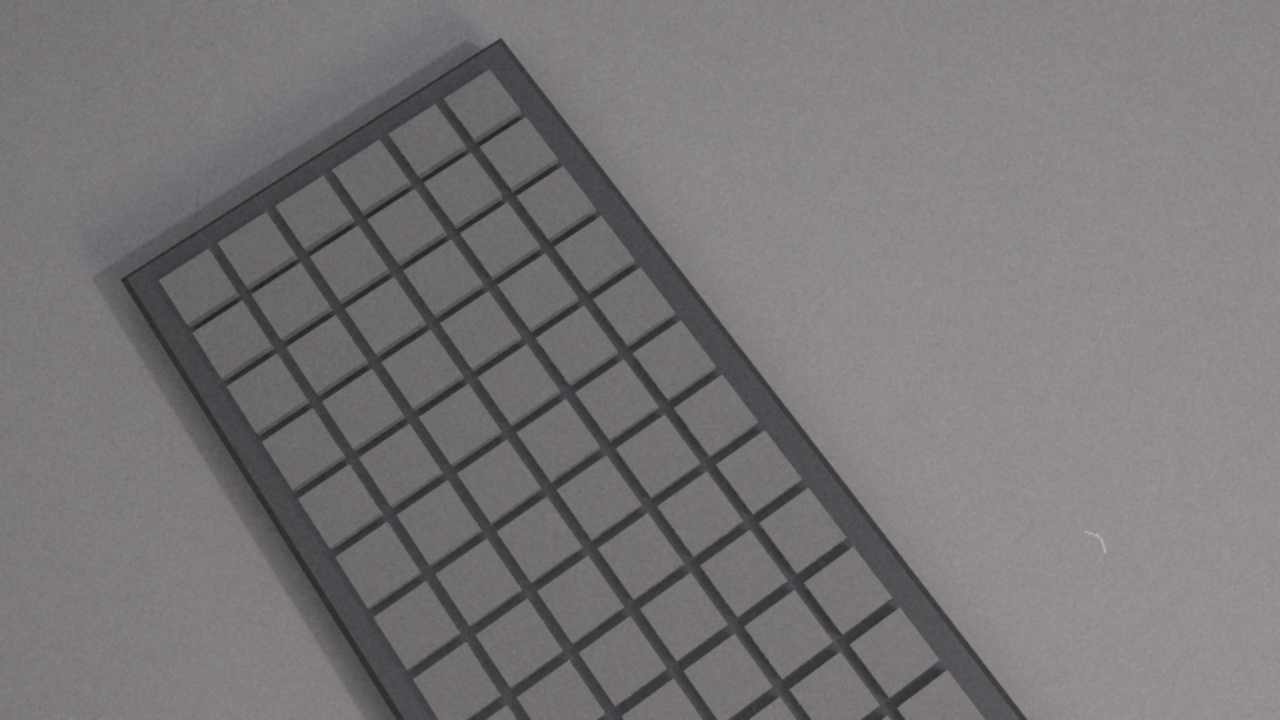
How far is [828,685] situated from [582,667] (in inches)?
2.45

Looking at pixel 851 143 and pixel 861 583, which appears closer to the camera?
pixel 861 583

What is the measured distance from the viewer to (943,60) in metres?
0.399

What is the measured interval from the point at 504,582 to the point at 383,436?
53mm

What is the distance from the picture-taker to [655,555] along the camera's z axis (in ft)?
1.121

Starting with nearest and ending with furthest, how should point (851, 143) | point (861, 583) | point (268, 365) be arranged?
point (861, 583) < point (268, 365) < point (851, 143)

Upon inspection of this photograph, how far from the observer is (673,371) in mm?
356

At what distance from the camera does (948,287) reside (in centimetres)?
37.8

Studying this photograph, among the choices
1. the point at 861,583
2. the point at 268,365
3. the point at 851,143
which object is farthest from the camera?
the point at 851,143

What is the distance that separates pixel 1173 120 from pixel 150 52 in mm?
311

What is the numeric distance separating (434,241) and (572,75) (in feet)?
0.235

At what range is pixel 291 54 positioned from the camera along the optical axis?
0.407 metres

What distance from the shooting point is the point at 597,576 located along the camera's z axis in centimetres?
34.1

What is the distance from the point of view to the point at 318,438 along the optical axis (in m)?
0.354

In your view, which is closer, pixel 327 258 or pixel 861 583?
pixel 861 583

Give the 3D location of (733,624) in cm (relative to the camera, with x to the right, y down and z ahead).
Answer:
(2.4, 6.8, 33.9)

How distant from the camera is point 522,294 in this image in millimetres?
364

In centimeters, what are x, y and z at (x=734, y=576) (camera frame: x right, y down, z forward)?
(2.4, 5.6, 33.9)

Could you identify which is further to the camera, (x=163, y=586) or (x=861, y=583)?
(x=163, y=586)

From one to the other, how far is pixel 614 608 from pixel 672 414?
0.054m

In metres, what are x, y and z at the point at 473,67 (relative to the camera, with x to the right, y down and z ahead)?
(-0.049, -0.086, 0.388)

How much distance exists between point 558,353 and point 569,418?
0.018m

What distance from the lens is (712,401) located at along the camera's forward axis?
0.353 meters
